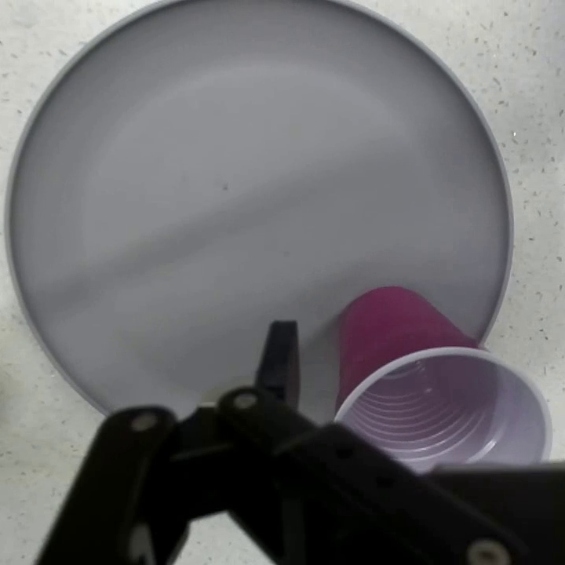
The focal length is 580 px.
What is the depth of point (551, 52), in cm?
29.7
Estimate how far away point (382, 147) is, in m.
0.30
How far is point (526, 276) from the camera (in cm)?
33.7
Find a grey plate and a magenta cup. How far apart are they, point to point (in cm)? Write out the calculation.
Grey plate: at (257, 171), depth ~ 30.0 cm
Magenta cup: at (435, 401), depth ~ 30.6 cm
Difference in the image plane ~ 15.3 cm
Depth difference = 30.6 - 30.0 = 0.6 cm
Straight-line distance = sqrt(difference in the image plane**2 + depth difference**2) = sqrt(15.3**2 + 0.6**2) = 15.3 cm
